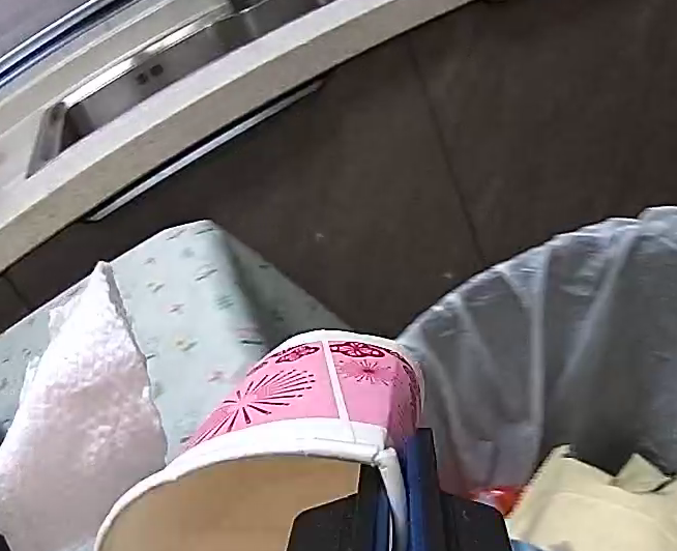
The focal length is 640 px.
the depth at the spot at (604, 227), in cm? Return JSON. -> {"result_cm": 31.6}
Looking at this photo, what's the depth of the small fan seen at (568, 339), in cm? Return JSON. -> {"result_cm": null}
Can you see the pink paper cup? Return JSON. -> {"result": true}
